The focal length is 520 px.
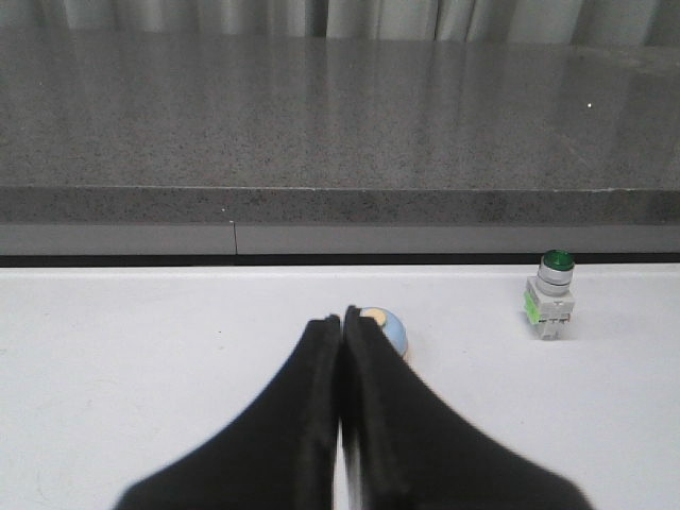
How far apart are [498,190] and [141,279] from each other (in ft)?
1.196

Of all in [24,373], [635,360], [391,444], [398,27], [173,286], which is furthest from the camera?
[398,27]

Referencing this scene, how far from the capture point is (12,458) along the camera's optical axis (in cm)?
36.2

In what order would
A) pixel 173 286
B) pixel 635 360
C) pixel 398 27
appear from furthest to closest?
pixel 398 27 > pixel 173 286 > pixel 635 360

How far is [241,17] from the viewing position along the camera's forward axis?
1.018 meters

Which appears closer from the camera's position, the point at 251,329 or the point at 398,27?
the point at 251,329

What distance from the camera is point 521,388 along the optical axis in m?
0.427

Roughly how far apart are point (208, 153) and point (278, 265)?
0.141 meters

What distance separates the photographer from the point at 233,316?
48.7 centimetres

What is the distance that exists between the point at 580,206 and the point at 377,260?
8.31 inches

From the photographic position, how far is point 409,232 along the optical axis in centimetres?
54.7

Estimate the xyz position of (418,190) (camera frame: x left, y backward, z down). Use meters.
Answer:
(-0.075, -0.504, -0.039)

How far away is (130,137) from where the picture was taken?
23.01 inches

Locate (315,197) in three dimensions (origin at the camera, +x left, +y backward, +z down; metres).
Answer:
(0.025, -0.503, -0.033)

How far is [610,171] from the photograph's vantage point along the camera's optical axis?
54.6cm

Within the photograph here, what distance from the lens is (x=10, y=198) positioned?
48.8 cm

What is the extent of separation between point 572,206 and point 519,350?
15.8 cm

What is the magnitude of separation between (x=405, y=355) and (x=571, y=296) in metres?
0.150

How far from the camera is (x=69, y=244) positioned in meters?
0.534

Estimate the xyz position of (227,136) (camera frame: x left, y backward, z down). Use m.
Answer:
(0.129, -0.597, -0.109)

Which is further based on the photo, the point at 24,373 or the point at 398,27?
the point at 398,27

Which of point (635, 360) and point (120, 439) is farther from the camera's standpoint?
point (635, 360)

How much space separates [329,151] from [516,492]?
0.529 metres
